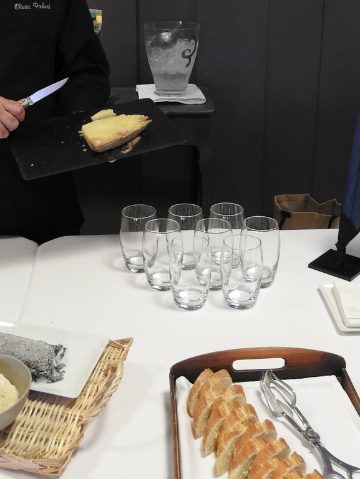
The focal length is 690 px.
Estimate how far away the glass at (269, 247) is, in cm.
127.7
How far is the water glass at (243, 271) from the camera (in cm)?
120.4
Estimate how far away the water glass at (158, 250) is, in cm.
127.3
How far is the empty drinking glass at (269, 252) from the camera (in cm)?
127.7
